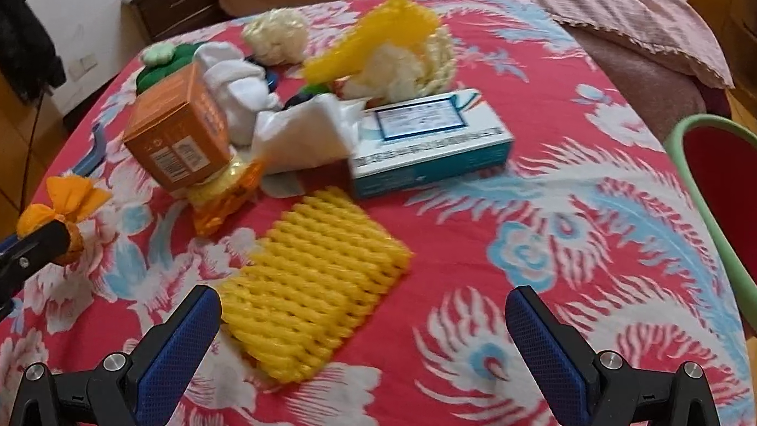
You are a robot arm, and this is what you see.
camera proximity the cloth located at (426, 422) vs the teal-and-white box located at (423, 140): cloth
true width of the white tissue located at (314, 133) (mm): 33
